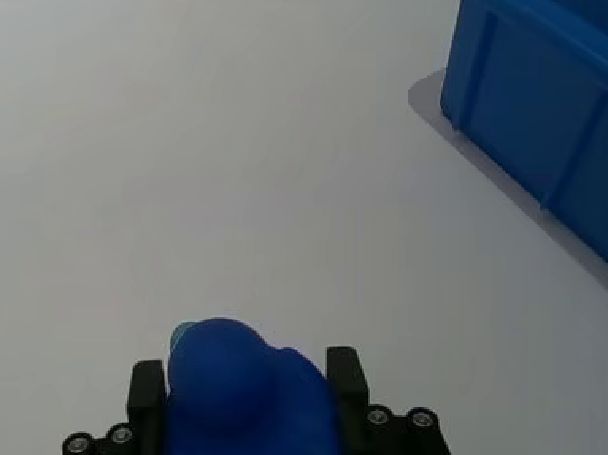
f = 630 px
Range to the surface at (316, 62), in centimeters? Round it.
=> 28 centimeters.
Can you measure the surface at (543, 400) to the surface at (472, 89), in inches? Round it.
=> 4 inches.
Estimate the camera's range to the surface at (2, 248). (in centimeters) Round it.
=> 22 centimeters.
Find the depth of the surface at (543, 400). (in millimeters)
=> 197 millimeters.
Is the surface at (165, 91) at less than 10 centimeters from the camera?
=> No.
